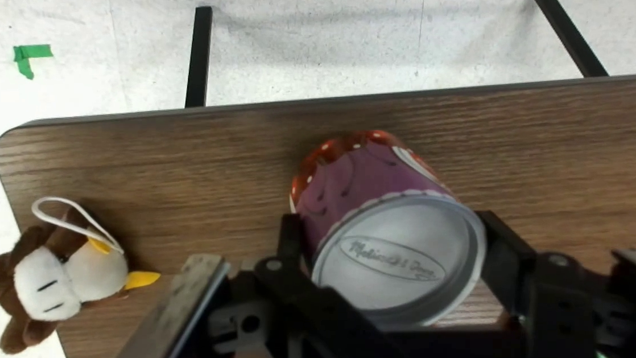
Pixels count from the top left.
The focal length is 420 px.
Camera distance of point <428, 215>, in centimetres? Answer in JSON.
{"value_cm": 15.1}
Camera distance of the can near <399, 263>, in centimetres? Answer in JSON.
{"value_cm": 15.9}
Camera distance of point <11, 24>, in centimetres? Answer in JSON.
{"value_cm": 86.1}
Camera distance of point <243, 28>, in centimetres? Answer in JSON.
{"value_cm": 89.8}
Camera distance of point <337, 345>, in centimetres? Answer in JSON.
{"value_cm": 8.1}
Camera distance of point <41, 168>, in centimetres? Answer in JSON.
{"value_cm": 20.0}
